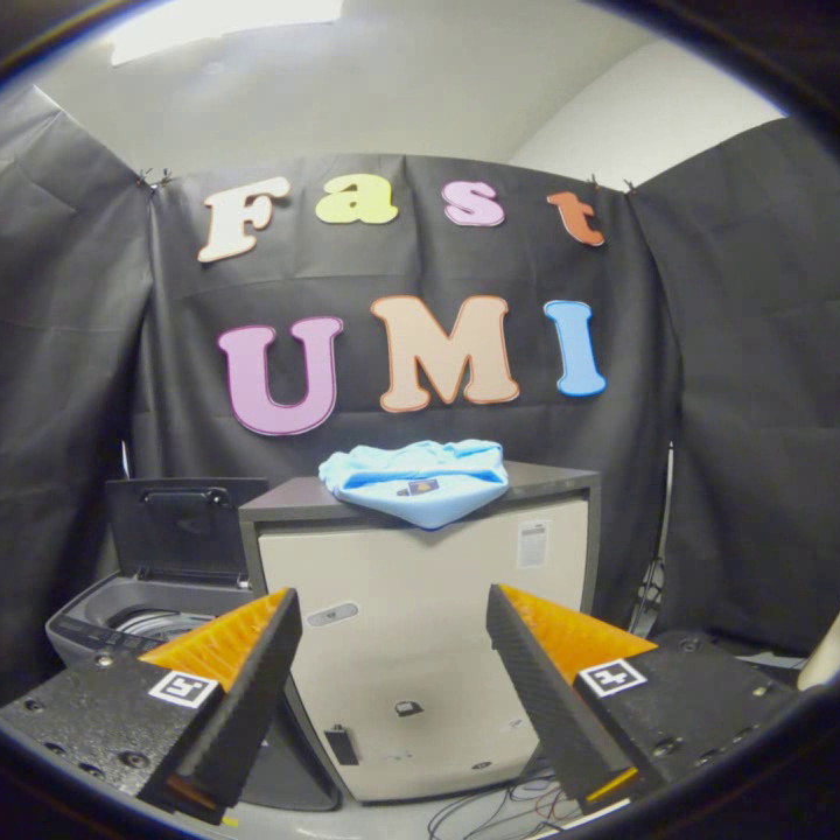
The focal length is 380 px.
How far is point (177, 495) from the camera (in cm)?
58.9
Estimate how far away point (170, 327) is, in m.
0.789
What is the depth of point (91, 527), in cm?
59.1
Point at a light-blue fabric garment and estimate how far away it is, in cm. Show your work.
Pixel: (426, 482)
Opposite edges: (328, 488), (508, 483)
Apparent size = sqrt((508 - 328)^2 + (488 - 483)^2) = 180 px
Physical size ≈ 16.8 cm
Distance from the camera = focal length * physical size / apparent size = 380 * 16.8 / 180 = 35.5 cm
